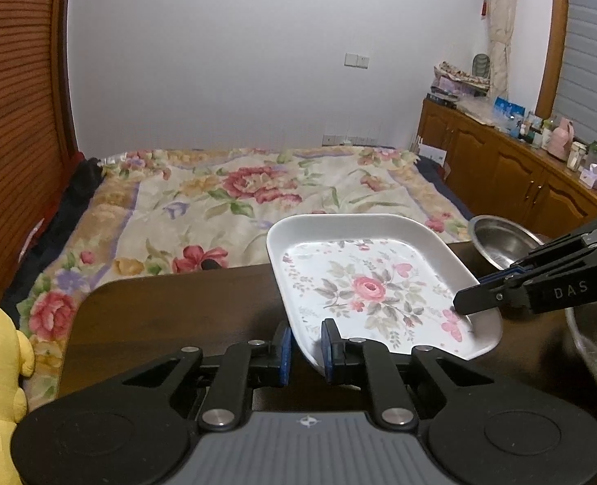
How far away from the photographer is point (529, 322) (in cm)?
24.4

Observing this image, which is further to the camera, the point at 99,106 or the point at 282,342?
the point at 99,106

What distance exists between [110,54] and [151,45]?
0.273 m

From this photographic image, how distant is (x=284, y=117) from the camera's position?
1.840 meters

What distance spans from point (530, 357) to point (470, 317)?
110 mm

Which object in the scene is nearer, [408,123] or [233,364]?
[233,364]

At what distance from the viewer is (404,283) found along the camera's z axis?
0.207 m

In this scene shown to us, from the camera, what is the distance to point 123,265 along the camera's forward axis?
612mm

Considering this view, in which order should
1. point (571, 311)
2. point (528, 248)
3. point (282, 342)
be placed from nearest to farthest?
point (282, 342), point (571, 311), point (528, 248)

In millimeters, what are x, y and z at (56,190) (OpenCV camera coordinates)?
(-790, -181, 746)

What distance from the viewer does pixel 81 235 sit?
63.3cm

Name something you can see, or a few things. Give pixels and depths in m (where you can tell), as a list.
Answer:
- yellow plush toy (1,379)
- floral cover (234,203): 0.883 m
- dark wooden table (164,313): 0.233 m
- steel bowl (499,240): 0.322 m

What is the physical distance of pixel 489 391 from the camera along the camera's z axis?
58mm

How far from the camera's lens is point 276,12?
4.641 feet

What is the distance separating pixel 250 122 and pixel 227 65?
1.322 feet

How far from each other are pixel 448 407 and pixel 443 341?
131mm

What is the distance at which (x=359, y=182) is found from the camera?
42.35 inches

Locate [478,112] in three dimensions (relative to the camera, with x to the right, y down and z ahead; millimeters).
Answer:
(1087, -814, 1496)
